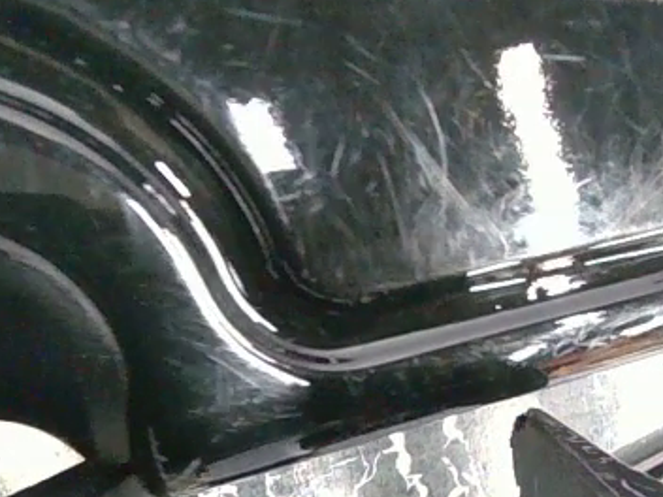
How far from the camera would you say the surface at [422, 228] is? -> Roughly 9.1 centimeters
What's the distance from my viewpoint to the surface at [654, 326]? -> Roughly 10.9 centimeters
The surface at [287, 31] — depth? -> Roughly 7.9 centimeters
For this image, determine the depth of the surface at [40, 49]. -> Roughly 7.3 centimeters
Give the depth of the surface at [328, 281] relative to the camera. -> Roughly 8.8 centimeters
From the camera, how far is the surface at [328, 144]? -> Roughly 8.4 centimeters
